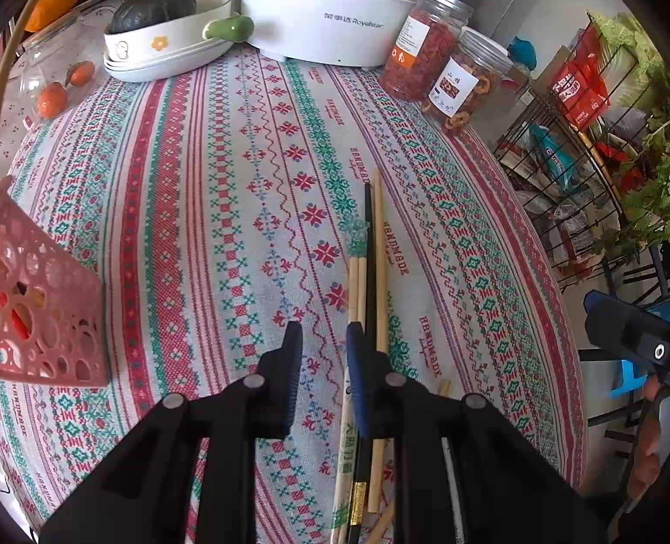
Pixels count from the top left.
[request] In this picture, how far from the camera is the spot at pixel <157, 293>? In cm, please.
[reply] 12.6 cm
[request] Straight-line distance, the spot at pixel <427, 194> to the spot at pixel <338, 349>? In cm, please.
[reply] 14.3 cm
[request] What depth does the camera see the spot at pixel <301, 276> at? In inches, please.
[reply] 6.0 in
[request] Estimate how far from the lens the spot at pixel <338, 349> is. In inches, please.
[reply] 5.6 in
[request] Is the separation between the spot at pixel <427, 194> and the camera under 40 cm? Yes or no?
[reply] yes
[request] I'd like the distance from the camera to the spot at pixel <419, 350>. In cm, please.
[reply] 15.1 cm
